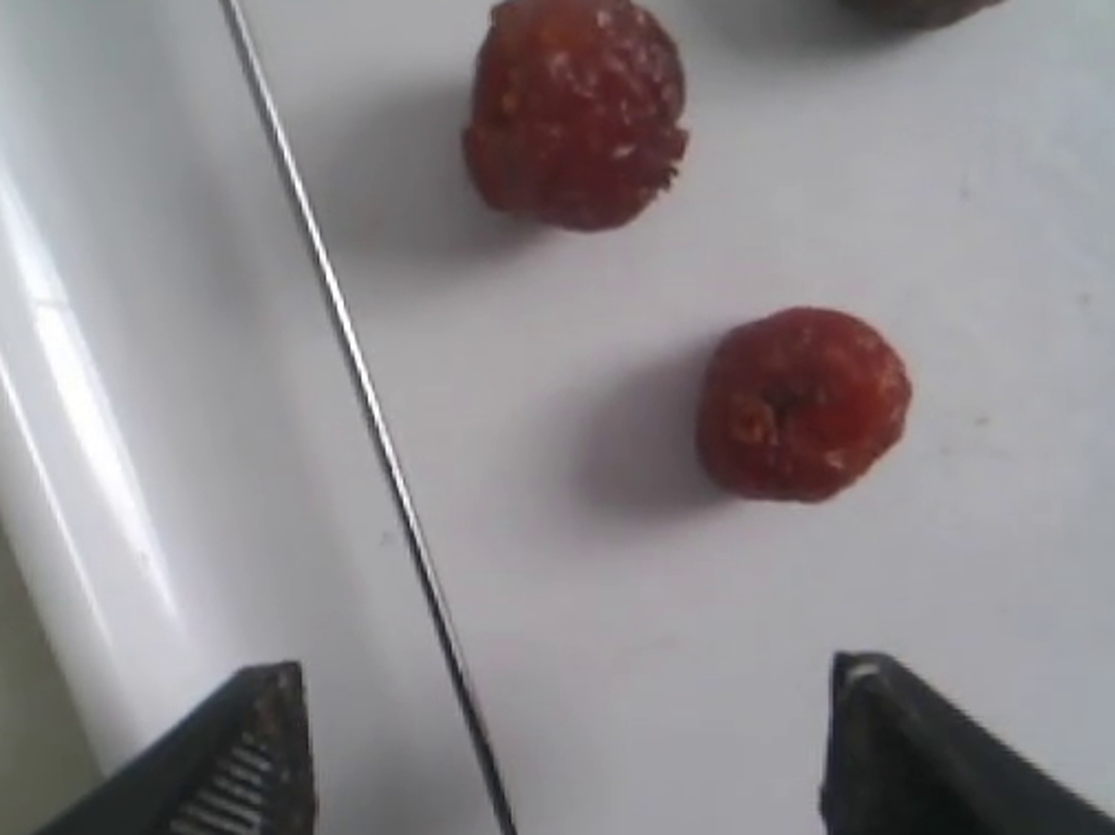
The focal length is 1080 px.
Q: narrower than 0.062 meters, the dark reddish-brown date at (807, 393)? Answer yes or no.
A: yes
